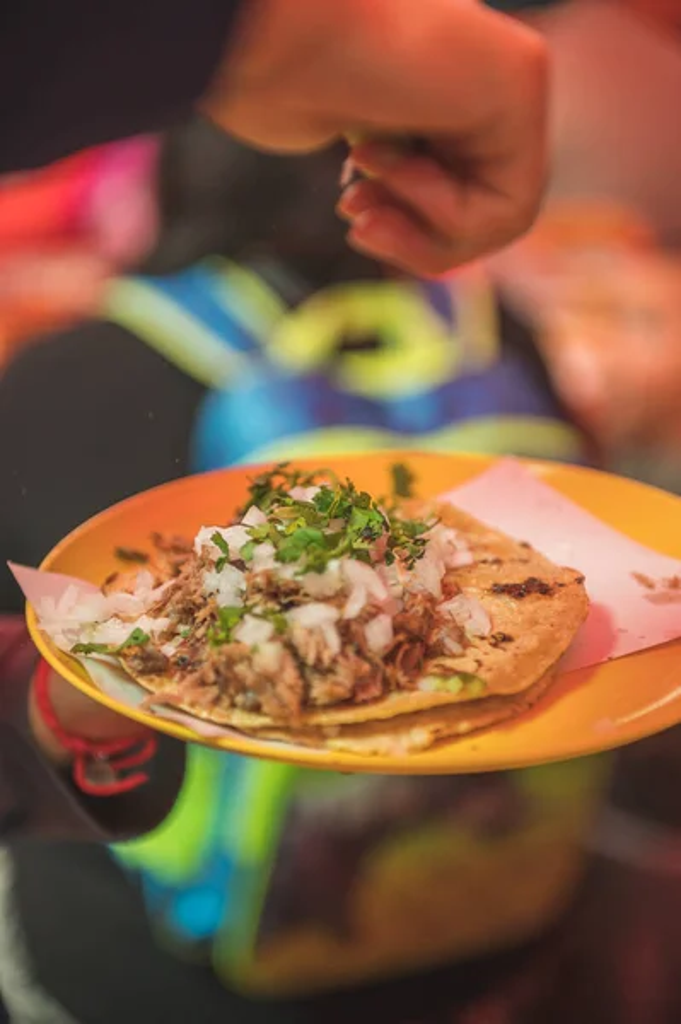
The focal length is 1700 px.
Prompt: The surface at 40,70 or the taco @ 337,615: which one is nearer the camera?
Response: the surface at 40,70

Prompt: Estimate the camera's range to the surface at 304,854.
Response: 0.508 meters

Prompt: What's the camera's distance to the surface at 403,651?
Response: 0.423 meters

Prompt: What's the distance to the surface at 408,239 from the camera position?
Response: 0.466 meters

